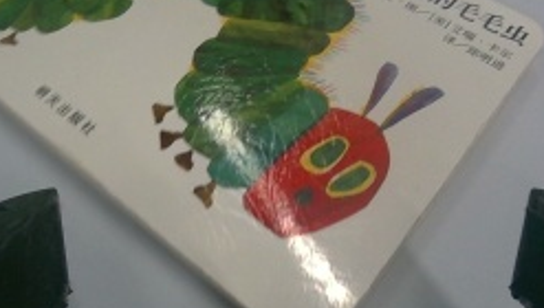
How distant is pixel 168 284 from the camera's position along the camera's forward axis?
0.124m

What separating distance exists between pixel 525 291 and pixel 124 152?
10.5 cm

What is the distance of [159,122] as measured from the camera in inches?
5.63

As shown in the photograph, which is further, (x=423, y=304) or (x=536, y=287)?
(x=423, y=304)

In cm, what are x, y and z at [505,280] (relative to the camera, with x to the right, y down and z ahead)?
(5.9, 3.2, 12.3)

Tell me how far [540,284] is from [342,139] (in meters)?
0.070

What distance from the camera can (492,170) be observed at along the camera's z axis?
0.141 m

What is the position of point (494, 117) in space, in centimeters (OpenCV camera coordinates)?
(6.8, -1.1, 15.1)

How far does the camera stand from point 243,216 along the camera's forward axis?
128 mm

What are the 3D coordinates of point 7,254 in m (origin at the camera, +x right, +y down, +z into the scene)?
(-0.038, 0.015, 0.067)

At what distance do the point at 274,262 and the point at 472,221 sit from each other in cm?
5.5

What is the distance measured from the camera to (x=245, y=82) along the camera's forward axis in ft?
0.491

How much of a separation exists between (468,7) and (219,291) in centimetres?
12.7

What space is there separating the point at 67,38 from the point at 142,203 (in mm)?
69

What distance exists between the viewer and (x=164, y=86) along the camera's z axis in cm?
14.7

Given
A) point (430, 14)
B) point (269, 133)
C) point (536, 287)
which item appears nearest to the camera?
point (536, 287)

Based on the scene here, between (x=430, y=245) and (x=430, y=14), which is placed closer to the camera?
(x=430, y=245)

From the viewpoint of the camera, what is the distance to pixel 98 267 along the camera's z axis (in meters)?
0.127

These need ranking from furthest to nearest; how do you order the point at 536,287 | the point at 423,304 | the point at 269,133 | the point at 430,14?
the point at 430,14, the point at 269,133, the point at 423,304, the point at 536,287

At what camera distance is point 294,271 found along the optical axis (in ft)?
0.396

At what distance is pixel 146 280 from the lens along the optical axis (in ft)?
0.408

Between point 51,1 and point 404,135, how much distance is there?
0.130m

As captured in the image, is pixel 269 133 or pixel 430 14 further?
pixel 430 14
